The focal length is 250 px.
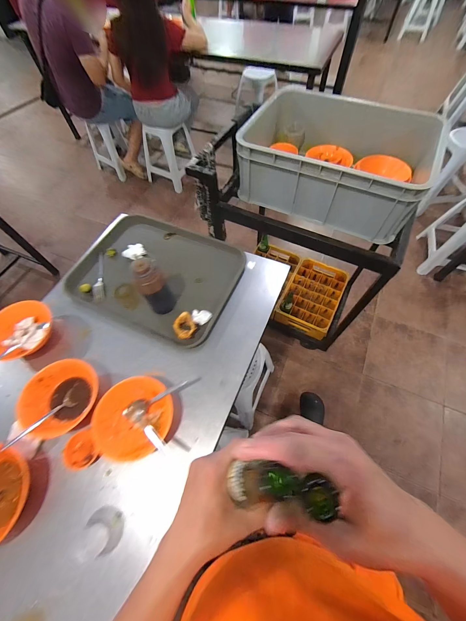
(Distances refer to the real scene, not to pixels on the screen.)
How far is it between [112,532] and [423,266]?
81.79 inches

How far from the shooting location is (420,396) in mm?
1341

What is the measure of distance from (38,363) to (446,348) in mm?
1978

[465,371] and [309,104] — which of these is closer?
[309,104]

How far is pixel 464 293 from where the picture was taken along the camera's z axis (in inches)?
65.29

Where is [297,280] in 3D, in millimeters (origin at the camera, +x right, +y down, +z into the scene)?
(379, -175, 1436)

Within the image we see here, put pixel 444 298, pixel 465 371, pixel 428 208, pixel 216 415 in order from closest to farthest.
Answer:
pixel 216 415
pixel 465 371
pixel 444 298
pixel 428 208

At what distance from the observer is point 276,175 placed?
717 mm

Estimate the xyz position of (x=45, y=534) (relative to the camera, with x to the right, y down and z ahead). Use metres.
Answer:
(-0.353, 0.421, 0.461)

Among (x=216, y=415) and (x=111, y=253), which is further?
(x=111, y=253)

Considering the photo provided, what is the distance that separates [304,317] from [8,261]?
246.3 centimetres

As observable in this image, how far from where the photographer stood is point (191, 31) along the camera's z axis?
1.675 metres

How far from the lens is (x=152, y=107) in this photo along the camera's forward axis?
1790 mm

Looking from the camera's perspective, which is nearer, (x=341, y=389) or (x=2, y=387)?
(x=2, y=387)

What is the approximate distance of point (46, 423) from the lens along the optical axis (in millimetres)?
525

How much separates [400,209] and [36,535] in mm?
1078

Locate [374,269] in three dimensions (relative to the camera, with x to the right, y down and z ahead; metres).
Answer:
(0.430, -0.124, 0.744)

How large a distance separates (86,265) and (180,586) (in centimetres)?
75.9

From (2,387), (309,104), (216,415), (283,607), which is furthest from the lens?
(309,104)

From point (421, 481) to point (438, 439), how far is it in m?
0.230

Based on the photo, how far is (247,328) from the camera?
624 millimetres

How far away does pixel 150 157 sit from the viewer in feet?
7.662

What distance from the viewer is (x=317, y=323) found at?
130.5cm
